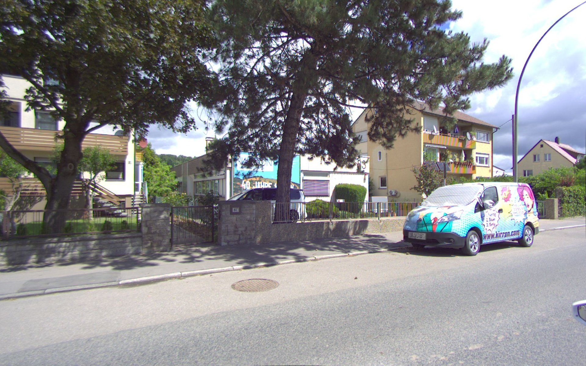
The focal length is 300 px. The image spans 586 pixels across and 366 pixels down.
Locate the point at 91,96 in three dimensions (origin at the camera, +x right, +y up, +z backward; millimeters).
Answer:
(-6059, 2545, -8947)

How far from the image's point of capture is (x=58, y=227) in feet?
22.5

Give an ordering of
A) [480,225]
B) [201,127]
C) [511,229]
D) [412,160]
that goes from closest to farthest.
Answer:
[480,225] → [511,229] → [201,127] → [412,160]

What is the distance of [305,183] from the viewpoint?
73.8 feet

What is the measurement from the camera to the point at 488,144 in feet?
122

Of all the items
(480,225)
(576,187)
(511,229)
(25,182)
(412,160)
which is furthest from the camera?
(412,160)

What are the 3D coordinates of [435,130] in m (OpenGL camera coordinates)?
(14.73, 5.53, -31.50)

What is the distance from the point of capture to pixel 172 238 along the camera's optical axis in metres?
9.07

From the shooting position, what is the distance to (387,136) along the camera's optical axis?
429 inches

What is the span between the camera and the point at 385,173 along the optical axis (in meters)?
33.1

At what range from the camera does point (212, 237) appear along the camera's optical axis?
866cm

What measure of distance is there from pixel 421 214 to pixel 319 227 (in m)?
3.18

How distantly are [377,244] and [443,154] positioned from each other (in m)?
27.5

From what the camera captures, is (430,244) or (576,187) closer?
(430,244)

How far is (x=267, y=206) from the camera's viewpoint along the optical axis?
870cm

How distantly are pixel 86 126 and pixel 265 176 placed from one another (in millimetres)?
12945

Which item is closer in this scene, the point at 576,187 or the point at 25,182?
the point at 25,182

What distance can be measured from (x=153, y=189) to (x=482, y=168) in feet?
123

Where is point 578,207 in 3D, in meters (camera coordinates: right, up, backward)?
(19.62, -1.47, -20.79)

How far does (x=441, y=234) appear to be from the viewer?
727 centimetres

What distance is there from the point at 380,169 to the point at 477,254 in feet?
89.6

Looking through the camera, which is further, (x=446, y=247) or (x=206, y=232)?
(x=206, y=232)

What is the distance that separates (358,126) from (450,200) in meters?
30.0
